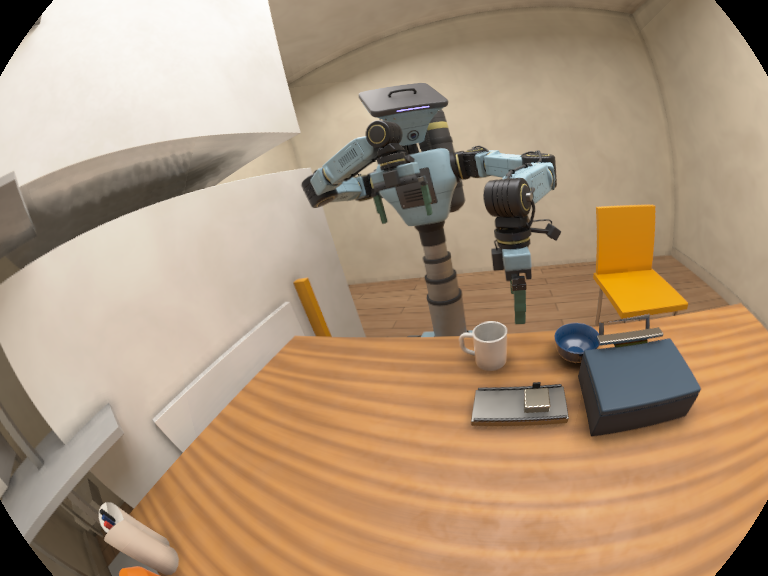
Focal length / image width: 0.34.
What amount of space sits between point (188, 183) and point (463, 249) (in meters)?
2.553

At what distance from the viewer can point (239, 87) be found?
780 mm

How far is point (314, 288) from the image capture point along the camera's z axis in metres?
1.229

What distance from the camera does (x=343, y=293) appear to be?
145.0 centimetres

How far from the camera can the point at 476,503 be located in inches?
11.00

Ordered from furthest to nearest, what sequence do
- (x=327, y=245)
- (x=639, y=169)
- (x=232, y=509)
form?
(x=639, y=169) → (x=327, y=245) → (x=232, y=509)

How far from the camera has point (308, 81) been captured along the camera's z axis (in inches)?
93.66

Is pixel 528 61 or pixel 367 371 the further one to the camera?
pixel 528 61

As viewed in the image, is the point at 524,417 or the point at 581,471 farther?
the point at 524,417

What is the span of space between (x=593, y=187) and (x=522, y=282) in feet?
8.486

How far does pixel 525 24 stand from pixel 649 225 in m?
2.272

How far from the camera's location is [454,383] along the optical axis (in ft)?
1.736

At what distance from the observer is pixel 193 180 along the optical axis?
1135 millimetres

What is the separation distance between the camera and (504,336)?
492mm

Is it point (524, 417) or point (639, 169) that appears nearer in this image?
point (524, 417)

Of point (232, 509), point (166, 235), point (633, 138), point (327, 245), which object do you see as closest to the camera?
point (232, 509)

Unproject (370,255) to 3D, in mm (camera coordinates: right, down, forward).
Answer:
(-164, -394, 3188)

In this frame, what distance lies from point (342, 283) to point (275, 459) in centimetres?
108.4

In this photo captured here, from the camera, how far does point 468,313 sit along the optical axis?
83.02 inches

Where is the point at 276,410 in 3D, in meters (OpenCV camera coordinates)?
(-0.269, 0.307, 0.576)

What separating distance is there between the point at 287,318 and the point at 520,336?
2.778 ft

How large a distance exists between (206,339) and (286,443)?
455 millimetres

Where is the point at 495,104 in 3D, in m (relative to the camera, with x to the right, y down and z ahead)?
(1.061, -1.747, 1.936)
